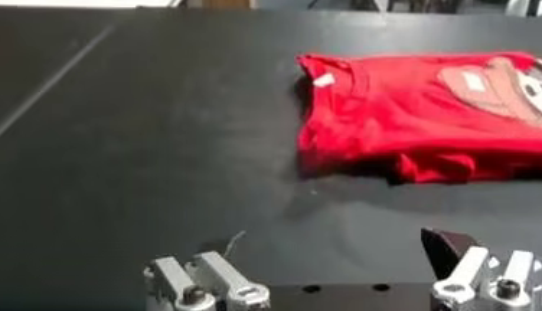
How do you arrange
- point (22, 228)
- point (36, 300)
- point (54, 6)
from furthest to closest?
point (54, 6) → point (22, 228) → point (36, 300)

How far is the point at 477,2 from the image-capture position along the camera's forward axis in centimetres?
353.1

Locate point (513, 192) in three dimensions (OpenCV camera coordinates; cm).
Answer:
(18.8, 2.9, 35.1)

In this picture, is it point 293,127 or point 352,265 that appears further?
point 293,127

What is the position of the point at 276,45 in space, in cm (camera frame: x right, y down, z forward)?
(0.8, -14.5, 61.8)

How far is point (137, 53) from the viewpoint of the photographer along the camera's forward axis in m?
0.596

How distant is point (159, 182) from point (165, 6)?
1.808ft

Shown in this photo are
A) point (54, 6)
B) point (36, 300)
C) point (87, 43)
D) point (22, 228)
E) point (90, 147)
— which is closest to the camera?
point (36, 300)

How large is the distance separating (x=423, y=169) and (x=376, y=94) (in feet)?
0.271

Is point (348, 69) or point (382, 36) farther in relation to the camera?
point (382, 36)

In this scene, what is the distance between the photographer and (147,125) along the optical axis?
0.447m

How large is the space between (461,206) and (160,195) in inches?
8.73

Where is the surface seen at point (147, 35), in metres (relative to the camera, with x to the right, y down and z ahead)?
(-0.166, -0.164, 0.655)

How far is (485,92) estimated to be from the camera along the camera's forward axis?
415 millimetres

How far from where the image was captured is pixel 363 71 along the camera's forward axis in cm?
44.2

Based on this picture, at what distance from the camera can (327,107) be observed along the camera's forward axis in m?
0.407

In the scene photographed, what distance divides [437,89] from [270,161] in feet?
0.543

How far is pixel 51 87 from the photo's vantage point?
1.700 feet

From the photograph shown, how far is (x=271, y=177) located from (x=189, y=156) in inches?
2.97

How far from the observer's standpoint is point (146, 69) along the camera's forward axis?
1.828 feet

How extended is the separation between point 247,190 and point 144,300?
0.368ft

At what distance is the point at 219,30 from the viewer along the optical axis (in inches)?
26.24
